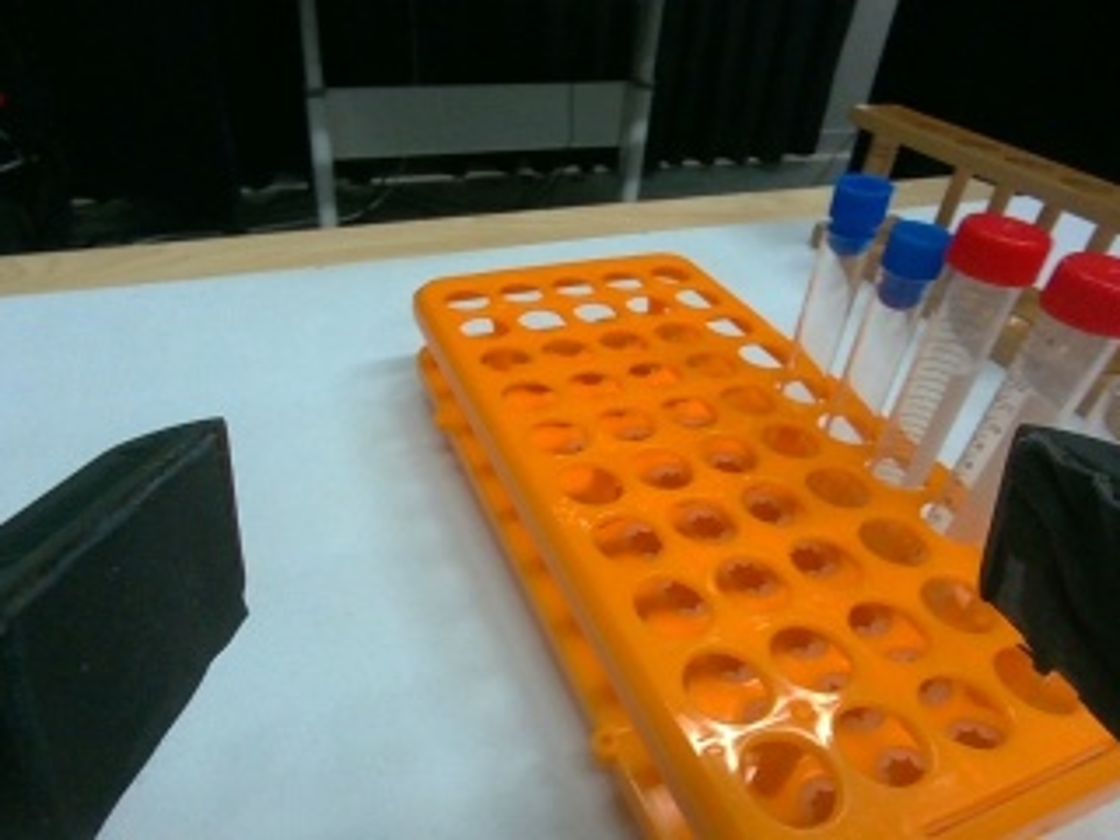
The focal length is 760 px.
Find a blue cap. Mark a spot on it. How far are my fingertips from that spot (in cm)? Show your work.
Where the fingertips would meet: pixel (603, 472), depth ≈ 11.4 cm
Blue cap: pixel (918, 246), depth ≈ 19.2 cm
Ahead = object depth - fingertip depth = 19.2 - 11.4 = 7.8 cm
Right of the fingertips ≈ 8.6 cm
Down from the fingertips ≈ -5.2 cm
Distance = √(ahead² + right² + down²) = √(7.8² + 8.6² + (-5.2)²) = 12.7 cm
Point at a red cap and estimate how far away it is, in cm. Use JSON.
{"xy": [1104, 292], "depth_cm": 15.5}
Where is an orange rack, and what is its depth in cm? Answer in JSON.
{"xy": [820, 701], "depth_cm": 15.8}
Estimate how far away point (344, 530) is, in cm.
25.6
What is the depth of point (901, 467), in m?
0.214
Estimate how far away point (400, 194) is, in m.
2.128
